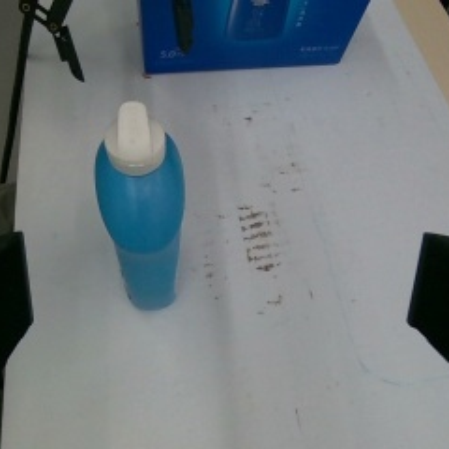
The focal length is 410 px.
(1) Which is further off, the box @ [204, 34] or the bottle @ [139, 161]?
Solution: the box
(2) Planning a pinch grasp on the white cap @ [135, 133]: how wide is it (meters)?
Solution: 0.031 meters
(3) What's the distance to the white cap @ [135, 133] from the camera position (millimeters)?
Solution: 210 millimeters
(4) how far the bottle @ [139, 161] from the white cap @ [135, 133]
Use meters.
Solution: 0.015 meters
